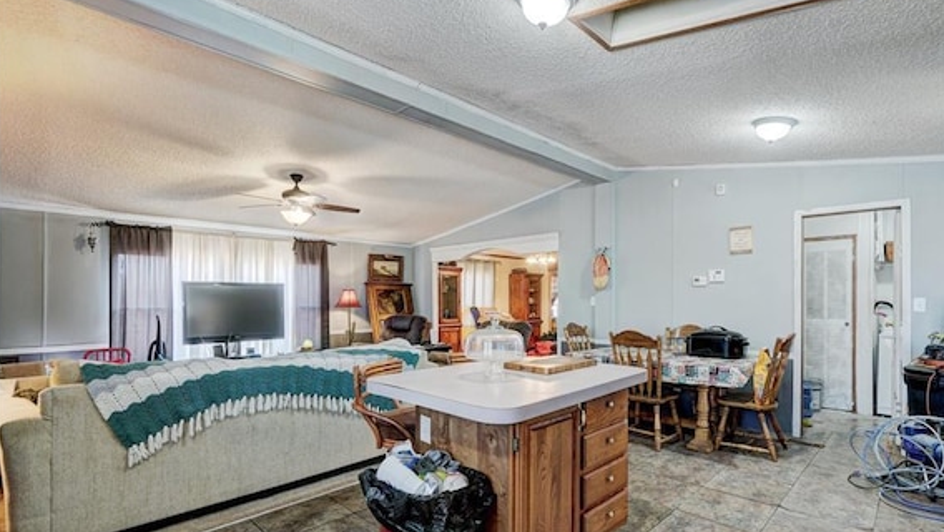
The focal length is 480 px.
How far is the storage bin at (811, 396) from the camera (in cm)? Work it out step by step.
Opposite edges: (811, 380), (811, 417)
Actual span ≈ 38.7 cm
Span in the image = 417 − 380 = 37 px
Depth = focal length × actual span / span in the image = 480 × 38.7 / 37 = 502.1 cm
